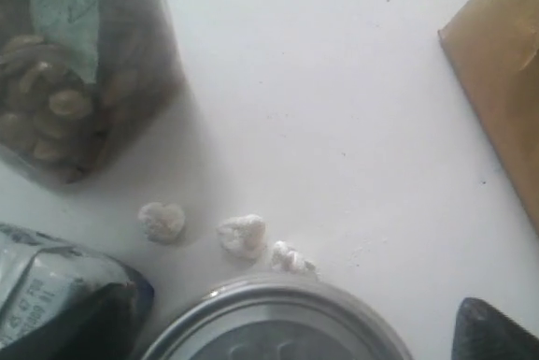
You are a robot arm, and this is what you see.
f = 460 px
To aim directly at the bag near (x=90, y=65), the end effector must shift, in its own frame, up.
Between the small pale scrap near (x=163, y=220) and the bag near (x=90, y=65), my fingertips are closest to the small pale scrap.
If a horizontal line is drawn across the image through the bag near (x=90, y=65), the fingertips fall below it.
